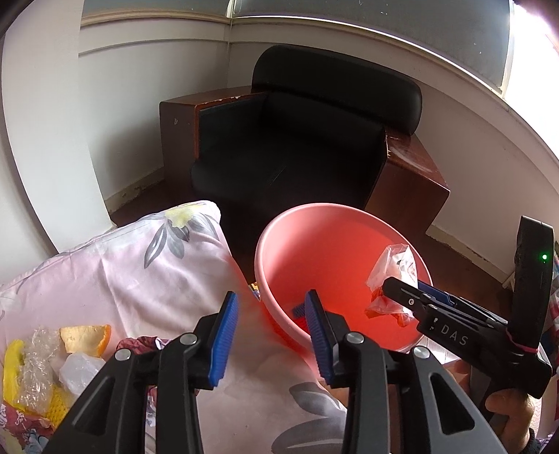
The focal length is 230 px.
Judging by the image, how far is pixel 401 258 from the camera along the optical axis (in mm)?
190

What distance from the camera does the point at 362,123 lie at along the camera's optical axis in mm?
830

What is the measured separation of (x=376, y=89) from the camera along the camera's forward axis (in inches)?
30.58

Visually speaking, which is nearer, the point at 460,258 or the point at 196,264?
the point at 196,264

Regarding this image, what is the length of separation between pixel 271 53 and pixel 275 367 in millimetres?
1209

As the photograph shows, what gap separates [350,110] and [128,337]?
102.7 cm

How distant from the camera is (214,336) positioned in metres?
0.077

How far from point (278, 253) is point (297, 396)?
0.186 metres

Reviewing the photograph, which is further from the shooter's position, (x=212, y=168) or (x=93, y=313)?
(x=212, y=168)

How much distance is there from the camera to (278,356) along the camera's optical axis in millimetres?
178

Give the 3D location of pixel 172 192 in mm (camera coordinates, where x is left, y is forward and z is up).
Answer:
(432, 841, 146)

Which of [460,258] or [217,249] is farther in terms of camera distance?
[460,258]

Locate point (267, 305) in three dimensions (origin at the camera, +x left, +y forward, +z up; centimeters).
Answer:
(1.0, 18.9, -6.9)

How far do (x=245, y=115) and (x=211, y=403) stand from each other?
923 millimetres

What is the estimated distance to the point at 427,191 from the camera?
0.438 meters

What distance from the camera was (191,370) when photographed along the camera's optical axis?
0.199 feet

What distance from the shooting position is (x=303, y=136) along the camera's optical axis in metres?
0.926

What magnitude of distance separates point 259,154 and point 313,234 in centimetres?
52.6

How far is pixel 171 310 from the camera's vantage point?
7.76 inches

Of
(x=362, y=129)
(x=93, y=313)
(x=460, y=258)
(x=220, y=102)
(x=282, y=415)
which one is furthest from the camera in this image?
(x=460, y=258)

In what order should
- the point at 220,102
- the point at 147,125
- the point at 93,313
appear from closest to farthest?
the point at 93,313 → the point at 220,102 → the point at 147,125

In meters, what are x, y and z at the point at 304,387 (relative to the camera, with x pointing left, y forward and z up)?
(-0.022, 0.157, -0.138)

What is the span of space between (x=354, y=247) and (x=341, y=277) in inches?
2.73
